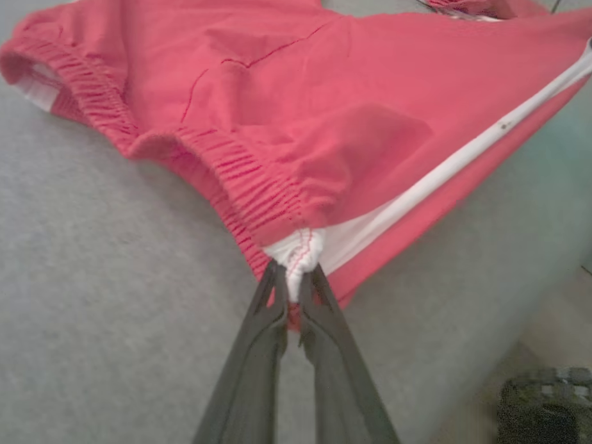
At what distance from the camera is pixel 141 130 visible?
0.156 metres

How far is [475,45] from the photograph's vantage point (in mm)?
226

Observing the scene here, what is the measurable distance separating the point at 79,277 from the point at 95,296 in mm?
11

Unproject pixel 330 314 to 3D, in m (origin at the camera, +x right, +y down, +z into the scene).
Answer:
(0.009, 0.024, 0.079)

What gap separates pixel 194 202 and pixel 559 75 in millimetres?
230

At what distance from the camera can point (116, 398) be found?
10.5 cm

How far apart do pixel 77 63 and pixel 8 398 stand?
141 millimetres

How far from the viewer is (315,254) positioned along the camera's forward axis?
0.095 meters

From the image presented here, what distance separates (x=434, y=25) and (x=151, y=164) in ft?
0.778

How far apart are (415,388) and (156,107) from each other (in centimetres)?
18.9

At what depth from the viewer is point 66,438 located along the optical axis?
3.76 inches

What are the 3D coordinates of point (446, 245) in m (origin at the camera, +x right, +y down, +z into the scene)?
(0.087, 0.014, 0.180)

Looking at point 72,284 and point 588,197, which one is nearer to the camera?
point 72,284

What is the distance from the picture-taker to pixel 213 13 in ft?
0.729

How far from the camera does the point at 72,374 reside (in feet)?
0.343

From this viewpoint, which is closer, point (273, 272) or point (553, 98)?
point (273, 272)

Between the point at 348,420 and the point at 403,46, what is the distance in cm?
24.9

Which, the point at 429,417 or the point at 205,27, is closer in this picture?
the point at 429,417

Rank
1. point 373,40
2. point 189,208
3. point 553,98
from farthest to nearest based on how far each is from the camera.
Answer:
point 373,40
point 553,98
point 189,208

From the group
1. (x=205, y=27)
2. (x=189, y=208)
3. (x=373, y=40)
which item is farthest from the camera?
(x=373, y=40)

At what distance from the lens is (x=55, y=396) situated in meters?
0.100

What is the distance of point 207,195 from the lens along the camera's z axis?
5.62 inches

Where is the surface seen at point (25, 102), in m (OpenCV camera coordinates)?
(-0.146, -0.065, 0.165)
